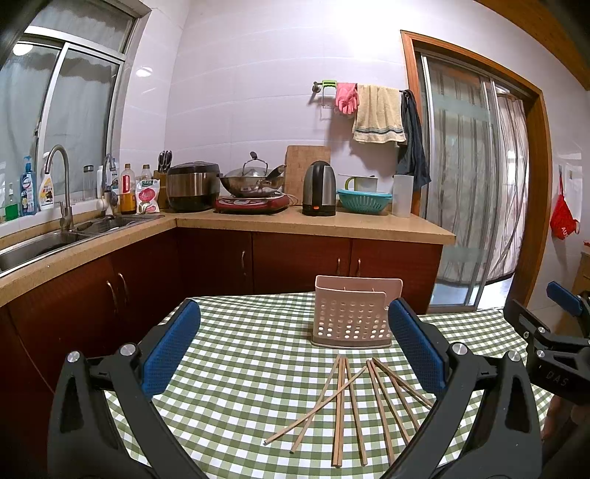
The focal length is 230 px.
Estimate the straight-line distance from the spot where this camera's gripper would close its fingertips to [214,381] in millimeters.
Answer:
333

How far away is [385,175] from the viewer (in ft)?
3.989

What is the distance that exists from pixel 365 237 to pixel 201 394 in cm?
66.6

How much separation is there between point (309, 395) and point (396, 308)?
316 millimetres

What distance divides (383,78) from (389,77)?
0.141 feet

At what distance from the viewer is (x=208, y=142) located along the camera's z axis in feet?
4.377

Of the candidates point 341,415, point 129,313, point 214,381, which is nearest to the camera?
point 341,415

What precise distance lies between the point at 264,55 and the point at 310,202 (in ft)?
3.641

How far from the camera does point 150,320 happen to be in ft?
2.328

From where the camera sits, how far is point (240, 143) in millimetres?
1304

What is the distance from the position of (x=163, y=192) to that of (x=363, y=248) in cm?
105.8

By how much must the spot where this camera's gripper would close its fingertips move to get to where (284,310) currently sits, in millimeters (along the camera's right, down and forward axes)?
(-28, 159, 456)

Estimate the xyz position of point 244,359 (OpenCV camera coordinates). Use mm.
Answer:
(-100, 242, 400)

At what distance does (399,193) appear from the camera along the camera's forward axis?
1027 millimetres

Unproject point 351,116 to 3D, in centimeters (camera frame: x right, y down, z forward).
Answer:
(33.2, -71.0, 116.3)

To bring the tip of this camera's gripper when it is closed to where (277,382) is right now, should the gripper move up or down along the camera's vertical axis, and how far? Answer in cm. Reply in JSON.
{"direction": "down", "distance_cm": 22.3}

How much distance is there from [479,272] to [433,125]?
1.180 m

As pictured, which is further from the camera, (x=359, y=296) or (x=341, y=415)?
(x=359, y=296)

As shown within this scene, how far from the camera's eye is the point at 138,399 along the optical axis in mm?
42

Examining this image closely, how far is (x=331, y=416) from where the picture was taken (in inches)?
10.66

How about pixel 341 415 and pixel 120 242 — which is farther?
pixel 120 242

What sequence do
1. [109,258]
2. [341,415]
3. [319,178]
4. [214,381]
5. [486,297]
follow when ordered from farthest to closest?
[486,297] > [319,178] > [109,258] > [214,381] > [341,415]

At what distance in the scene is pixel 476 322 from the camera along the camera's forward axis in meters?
0.460

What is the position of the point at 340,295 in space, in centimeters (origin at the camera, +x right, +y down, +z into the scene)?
(8.6, 10.6, 40.7)

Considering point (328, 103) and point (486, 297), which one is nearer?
point (328, 103)

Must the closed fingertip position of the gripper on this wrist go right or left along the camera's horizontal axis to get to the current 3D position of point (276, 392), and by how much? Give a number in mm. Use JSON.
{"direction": "left", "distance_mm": 32}

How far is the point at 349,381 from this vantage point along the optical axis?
13.29 inches
